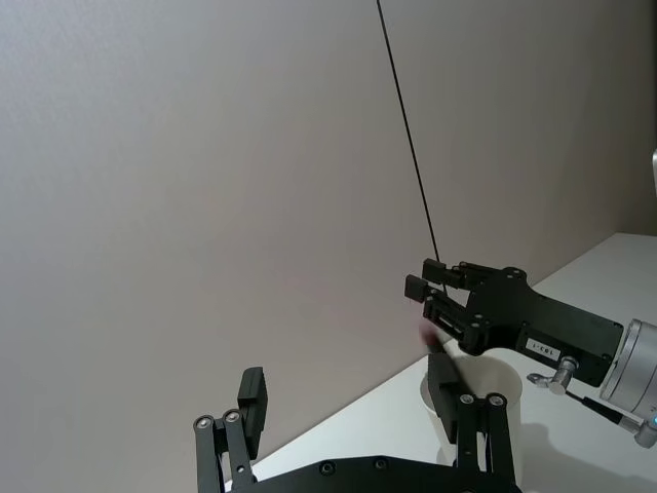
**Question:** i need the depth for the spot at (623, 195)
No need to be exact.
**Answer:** Estimated at 76 cm.

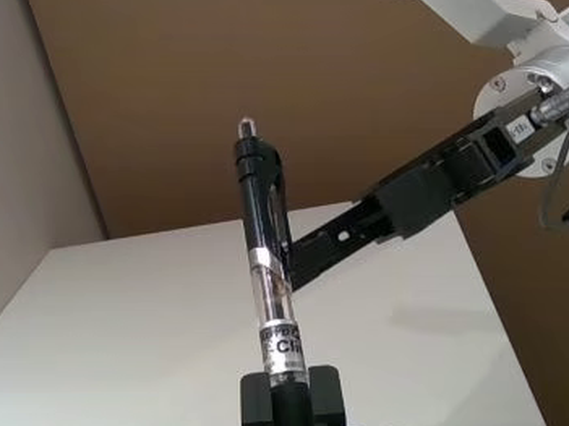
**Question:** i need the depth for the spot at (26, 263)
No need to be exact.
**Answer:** Estimated at 76 cm.

